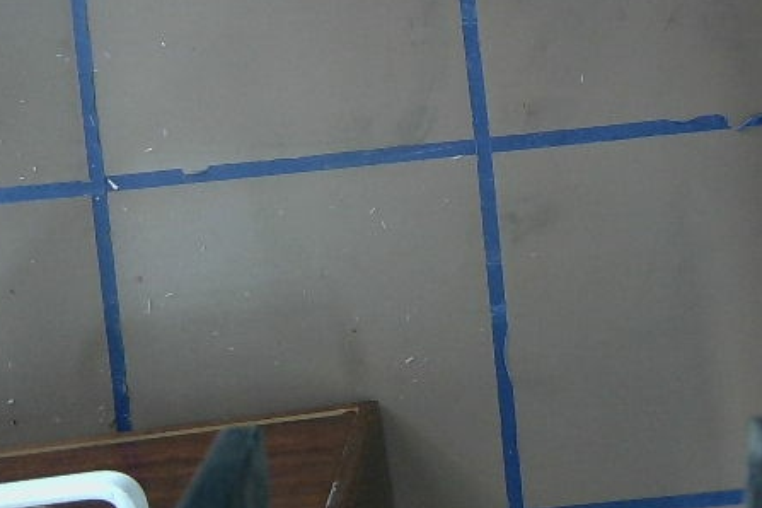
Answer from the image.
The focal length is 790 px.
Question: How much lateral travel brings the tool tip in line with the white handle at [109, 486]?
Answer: 15.8 cm left.

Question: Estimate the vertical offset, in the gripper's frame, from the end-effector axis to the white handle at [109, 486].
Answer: 10.5 cm down.

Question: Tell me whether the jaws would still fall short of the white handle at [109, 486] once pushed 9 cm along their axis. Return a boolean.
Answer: True

